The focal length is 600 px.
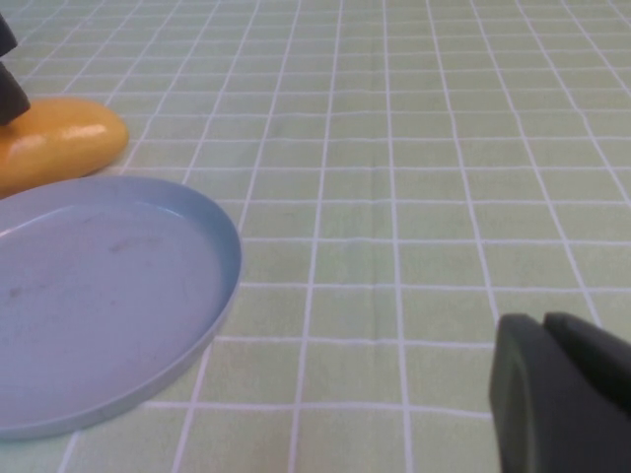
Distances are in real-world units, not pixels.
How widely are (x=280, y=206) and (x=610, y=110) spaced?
0.985 feet

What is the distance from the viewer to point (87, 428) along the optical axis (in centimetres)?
27.9

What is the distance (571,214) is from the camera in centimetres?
39.6

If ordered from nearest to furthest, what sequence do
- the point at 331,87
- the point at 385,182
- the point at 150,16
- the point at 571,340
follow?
the point at 571,340, the point at 385,182, the point at 331,87, the point at 150,16

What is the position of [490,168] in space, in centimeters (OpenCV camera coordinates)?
(13.0, -6.0, 44.2)

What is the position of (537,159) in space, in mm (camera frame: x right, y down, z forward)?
(167, -68, 450)

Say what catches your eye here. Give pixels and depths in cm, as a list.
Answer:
- blue plate (98, 295): 34.3 cm

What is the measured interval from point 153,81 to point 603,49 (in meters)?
0.45

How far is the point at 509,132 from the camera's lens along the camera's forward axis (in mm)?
482

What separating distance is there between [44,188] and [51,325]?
0.383ft

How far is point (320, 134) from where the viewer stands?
49.0cm

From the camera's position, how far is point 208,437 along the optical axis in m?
0.27

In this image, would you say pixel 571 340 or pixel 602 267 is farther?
pixel 602 267

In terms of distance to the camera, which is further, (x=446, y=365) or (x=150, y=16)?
(x=150, y=16)

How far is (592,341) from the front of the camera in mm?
101

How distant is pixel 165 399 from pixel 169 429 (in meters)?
0.02

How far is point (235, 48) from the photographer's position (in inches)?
25.12

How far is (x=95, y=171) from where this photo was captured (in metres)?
0.45
